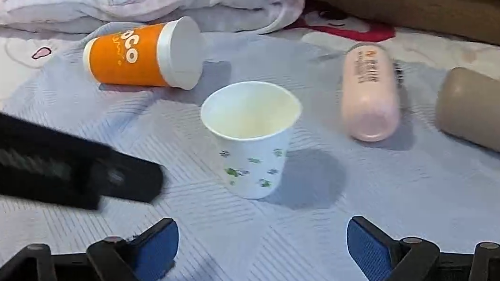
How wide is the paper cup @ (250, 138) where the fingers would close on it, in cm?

6.6 centimetres or so.

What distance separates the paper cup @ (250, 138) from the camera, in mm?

The camera is 239 millimetres from the paper cup @ (250, 138).

